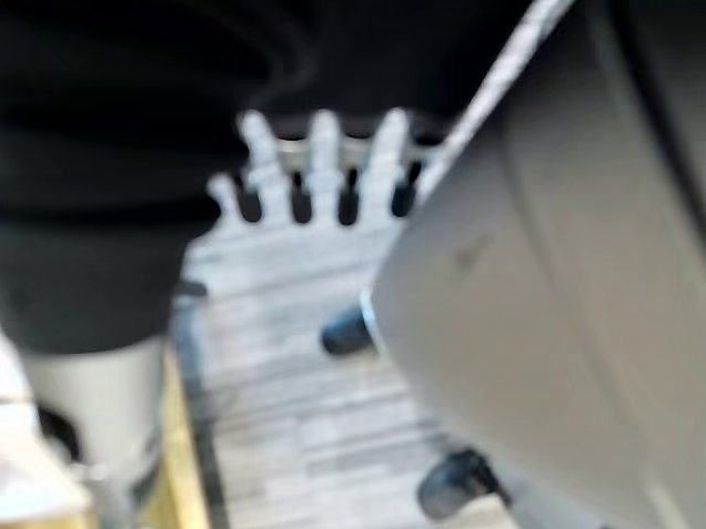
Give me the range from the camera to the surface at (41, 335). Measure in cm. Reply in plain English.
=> The depth is 10.9 cm.
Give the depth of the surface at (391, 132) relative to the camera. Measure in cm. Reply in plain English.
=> Depth: 61.0 cm.
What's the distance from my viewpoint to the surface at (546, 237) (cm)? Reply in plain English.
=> About 7.8 cm.
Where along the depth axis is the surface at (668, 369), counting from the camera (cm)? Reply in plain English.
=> I'd estimate 6.8 cm.
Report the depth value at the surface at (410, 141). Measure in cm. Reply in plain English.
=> Depth: 12.7 cm.
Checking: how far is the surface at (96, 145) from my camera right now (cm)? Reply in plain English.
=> Approximately 7.2 cm.
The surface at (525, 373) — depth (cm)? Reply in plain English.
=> It's 10.1 cm away.
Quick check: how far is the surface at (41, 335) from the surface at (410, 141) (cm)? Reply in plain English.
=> 13.9 cm
